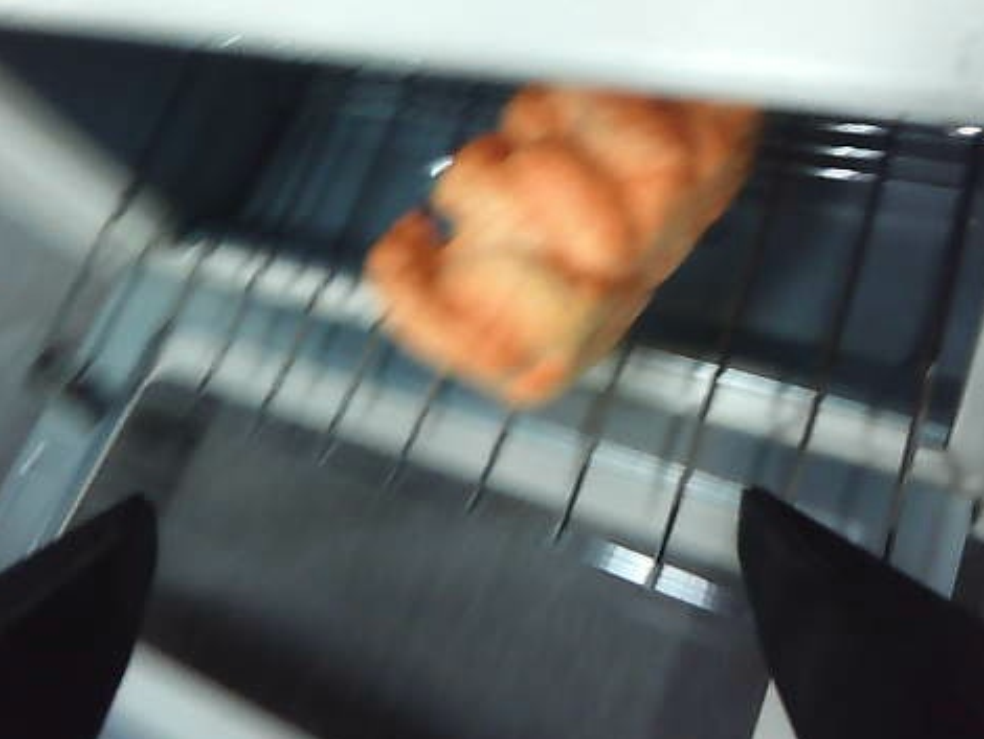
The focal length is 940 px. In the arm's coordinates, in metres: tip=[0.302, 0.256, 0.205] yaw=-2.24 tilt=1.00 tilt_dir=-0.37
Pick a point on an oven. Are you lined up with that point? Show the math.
Oven: pixel (432, 591)
Where the gripper would land if lowered straight down: (709, 723)
Error right in the image ≈ -0.081 m
Error up in the image ≈ 0.042 m
Image right, in the arm's axes = (cos(yaw), sin(yaw)) = (cos(-2.24), sin(-2.24)) = (-0.620, -0.784)
Image up, in the arm's axes = (-sin(yaw), cos(yaw)) = (0.784, -0.620)
Move = error right · image right + error up · image up = -0.081 · (-0.620, -0.784) + 0.042 · (0.784, -0.620) = (0.083, 0.037) m
Target = tip + move = (0.302, 0.256) + (0.083, 0.037) = (0.385, 0.293) m
Distance to move = √(0.083² + 0.037²) = 0.091 m
Lined up (within 0.02 m)? 0.091 ≥ 0.02, so no
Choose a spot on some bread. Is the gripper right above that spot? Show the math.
Bread: pixel (580, 204)
Where the gripper would land if lowered straight down: (709, 723)
Error right in the image ≈ 0.007 m (measured parallel to the ground, though from here the point appears left of the landing spot)
Error up in the image ≈ 0.087 m
Image right, in the arm's axes = (cos(yaw), sin(yaw)) = (cos(-2.24), sin(-2.24)) = (-0.620, -0.784)
Image up, in the arm's axes = (-sin(yaw), cos(yaw)) = (0.784, -0.620)
Move = error right · image right + error up · image up = 0.007 · (-0.620, -0.784) + 0.087 · (0.784, -0.620) = (0.064, -0.059) m
Target = tip + move = (0.302, 0.256) + (0.064, -0.059) = (0.366, 0.197) m
Distance to move = √(0.064² + (-0.059)²) = 0.087 m
Lined up (within 0.02 m)? 0.087 ≥ 0.02, so no
